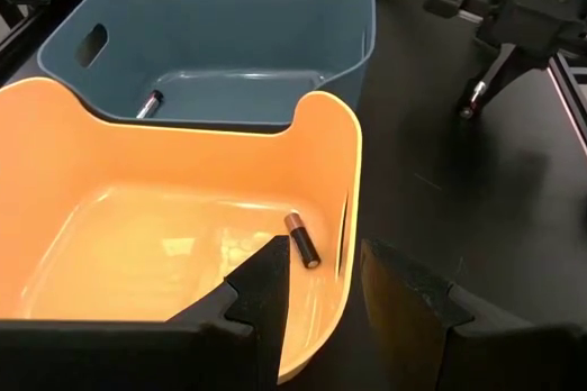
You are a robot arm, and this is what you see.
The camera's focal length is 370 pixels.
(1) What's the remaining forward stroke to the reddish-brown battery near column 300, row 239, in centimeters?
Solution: 17.0 cm.
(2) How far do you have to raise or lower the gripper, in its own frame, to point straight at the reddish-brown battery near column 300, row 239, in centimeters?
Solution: 8.2 cm down.
